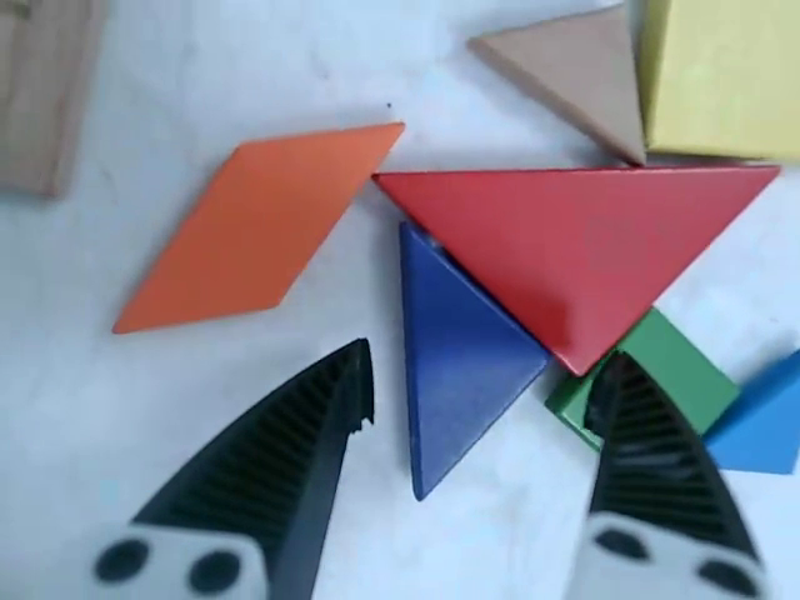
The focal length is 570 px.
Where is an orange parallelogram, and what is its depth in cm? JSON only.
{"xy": [255, 226], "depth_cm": 11.8}
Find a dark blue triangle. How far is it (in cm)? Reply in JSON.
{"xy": [458, 349], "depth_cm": 13.0}
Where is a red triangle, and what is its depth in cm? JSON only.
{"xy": [589, 244], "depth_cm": 12.7}
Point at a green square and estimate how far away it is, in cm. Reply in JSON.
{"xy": [681, 370], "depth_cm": 13.6}
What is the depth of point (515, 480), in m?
0.14
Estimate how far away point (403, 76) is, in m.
0.12
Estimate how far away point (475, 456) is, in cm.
13.8
